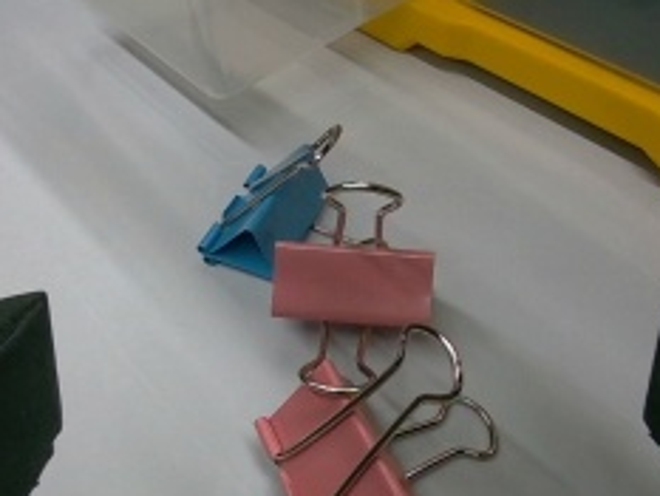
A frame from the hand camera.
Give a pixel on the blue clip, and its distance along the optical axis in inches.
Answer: (259, 219), 7.0 inches
